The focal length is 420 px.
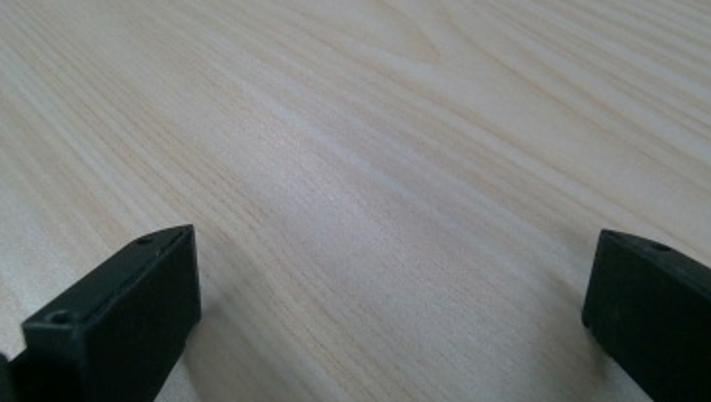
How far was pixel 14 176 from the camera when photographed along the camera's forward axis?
0.12 m

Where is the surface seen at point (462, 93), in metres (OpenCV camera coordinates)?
(0.033, -0.033, 0.132)

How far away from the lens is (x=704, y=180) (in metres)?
0.12

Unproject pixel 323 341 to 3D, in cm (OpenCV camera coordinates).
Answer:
(-0.7, 3.2, 9.5)

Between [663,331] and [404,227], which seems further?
[404,227]

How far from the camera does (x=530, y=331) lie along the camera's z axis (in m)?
0.10

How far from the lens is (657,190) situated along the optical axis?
11.5cm

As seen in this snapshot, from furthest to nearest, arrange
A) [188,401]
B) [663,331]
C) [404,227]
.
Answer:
[404,227], [188,401], [663,331]

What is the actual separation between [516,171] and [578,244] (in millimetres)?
25

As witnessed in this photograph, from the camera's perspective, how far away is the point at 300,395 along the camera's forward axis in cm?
9.0

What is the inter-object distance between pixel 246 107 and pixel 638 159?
0.378 feet

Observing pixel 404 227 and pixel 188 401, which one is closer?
pixel 188 401

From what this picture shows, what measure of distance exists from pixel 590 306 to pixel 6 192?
152 millimetres

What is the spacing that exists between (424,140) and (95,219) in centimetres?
9.2

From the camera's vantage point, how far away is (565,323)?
9.8 centimetres

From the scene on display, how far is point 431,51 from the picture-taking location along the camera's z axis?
140 millimetres

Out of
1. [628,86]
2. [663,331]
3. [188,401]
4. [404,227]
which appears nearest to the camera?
[663,331]

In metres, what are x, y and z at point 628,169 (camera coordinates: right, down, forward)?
(0.077, -0.009, 0.119)

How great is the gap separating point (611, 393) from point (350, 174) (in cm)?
8.0

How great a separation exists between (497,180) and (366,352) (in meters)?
0.06

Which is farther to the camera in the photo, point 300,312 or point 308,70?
point 308,70

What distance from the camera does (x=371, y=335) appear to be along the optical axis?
0.10 m

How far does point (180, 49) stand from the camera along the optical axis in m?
0.14
